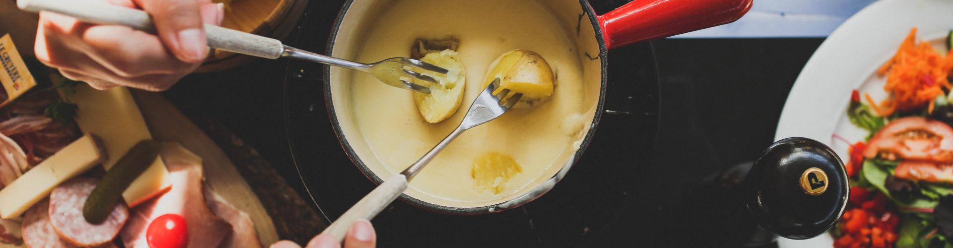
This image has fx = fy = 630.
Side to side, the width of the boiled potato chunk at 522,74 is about 3.5 cm.
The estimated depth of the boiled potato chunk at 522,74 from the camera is 41.9 cm.
